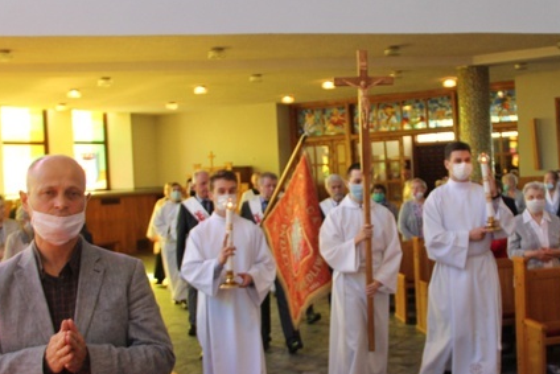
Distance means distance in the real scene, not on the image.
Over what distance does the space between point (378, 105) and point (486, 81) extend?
17.7ft

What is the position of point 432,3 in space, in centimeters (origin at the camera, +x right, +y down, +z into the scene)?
(186, -223, 1008)

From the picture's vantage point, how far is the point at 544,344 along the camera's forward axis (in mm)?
6118

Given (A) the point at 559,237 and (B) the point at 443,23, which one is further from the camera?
(B) the point at 443,23

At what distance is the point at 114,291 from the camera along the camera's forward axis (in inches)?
96.4

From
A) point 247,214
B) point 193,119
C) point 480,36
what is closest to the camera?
point 247,214

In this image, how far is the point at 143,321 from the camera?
246 centimetres

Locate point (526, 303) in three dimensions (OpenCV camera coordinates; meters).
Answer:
(1.95, 0.92, 6.49)

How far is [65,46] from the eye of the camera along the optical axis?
1019 cm

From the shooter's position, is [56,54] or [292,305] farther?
[56,54]

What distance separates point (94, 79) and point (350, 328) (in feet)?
29.5

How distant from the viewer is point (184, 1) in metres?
9.54

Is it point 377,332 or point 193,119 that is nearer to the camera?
point 377,332

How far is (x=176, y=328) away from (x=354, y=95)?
917 centimetres

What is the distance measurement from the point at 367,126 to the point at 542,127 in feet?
33.1

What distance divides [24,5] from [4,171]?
943 cm

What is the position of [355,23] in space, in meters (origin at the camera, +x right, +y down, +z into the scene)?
(0.91, -1.95, 9.91)

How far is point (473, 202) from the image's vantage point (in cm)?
606

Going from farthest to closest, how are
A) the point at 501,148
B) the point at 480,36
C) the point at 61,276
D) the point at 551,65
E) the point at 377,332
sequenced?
the point at 501,148, the point at 551,65, the point at 480,36, the point at 377,332, the point at 61,276

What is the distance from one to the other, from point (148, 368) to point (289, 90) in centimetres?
1417

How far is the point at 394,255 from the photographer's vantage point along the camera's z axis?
587 centimetres

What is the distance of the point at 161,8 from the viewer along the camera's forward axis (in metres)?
9.50

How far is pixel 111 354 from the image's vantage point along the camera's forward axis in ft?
7.61
